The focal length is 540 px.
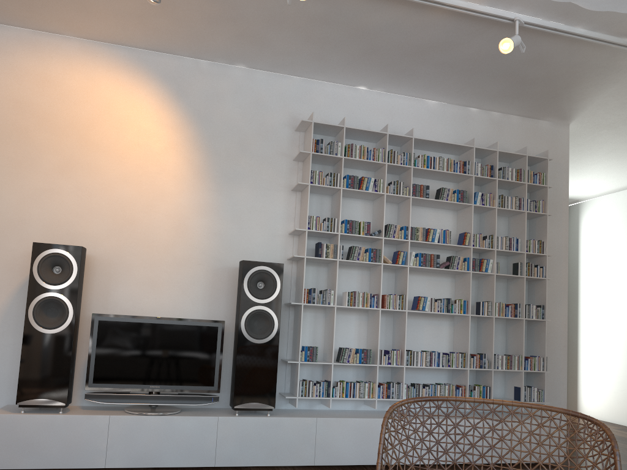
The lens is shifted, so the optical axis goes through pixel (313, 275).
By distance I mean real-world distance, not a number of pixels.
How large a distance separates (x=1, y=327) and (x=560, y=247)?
4265mm

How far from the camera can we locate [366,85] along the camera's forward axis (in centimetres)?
417

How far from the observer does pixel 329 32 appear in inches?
135

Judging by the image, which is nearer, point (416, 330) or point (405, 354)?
point (405, 354)

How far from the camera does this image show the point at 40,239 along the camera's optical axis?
3.53 metres

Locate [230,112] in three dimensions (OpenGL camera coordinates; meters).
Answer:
(-0.60, 1.18, -3.93)

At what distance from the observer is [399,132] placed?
14.0 ft

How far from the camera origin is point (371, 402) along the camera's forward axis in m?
3.88

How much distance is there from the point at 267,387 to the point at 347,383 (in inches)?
23.6

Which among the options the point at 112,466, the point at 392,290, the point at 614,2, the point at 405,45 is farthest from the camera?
the point at 392,290

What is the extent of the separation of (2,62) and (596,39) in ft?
12.4

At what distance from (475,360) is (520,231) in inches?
43.7

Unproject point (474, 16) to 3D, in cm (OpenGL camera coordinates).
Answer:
(95, 153, -319)

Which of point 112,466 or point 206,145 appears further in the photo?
point 206,145

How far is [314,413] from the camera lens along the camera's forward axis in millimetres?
3735

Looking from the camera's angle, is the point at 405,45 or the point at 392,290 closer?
the point at 405,45

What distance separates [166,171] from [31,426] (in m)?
1.82

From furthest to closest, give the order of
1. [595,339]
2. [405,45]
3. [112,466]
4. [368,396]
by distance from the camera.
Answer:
[595,339] → [368,396] → [405,45] → [112,466]

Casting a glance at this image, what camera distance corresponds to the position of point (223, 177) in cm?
388

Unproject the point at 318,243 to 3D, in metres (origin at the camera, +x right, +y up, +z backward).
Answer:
(0.04, 0.22, -3.81)

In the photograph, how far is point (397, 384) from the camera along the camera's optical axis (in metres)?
3.91

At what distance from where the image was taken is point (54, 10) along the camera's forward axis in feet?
11.1

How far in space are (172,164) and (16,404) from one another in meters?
1.86
